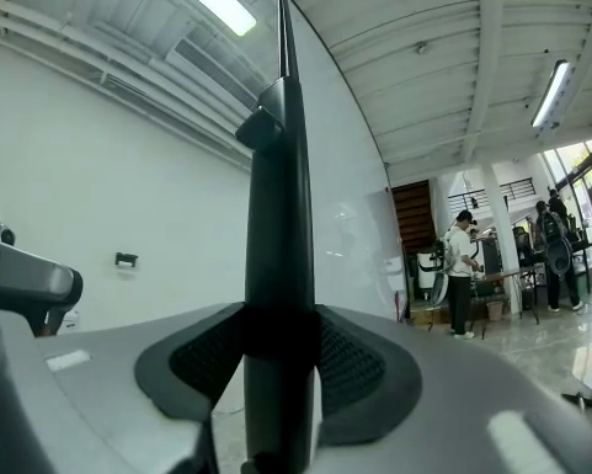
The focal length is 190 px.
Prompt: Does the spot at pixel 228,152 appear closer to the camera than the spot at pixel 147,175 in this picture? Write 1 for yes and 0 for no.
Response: 0

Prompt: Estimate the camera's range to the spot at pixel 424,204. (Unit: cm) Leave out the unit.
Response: 370

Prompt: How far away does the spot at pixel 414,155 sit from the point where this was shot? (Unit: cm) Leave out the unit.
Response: 281

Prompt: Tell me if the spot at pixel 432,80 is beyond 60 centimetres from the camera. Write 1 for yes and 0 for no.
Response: 1

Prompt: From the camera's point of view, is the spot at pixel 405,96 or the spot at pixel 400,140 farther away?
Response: spot at pixel 400,140

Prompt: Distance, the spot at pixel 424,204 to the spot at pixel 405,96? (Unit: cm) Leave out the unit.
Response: 277

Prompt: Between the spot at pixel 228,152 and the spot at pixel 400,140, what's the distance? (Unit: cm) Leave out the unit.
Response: 250

